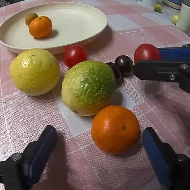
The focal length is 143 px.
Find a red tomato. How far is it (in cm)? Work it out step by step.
Pixel: (75, 55)
Opposite edges: (63, 60), (84, 49)
Span in pixels = √((84 − 63)² + (60 − 49)²) = 24 px
Physical span ≈ 2.8 cm
Distance = focal length × physical span / span in pixels = 143 × 2.8 / 24 = 16.7 cm
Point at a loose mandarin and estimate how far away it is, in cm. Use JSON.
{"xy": [115, 128], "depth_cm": 10.1}
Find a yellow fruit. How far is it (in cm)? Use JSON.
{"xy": [34, 72], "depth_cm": 11.7}
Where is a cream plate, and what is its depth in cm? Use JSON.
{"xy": [80, 21], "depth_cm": 26.0}
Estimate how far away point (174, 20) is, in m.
0.559
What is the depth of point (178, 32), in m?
0.311
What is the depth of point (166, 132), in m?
0.136
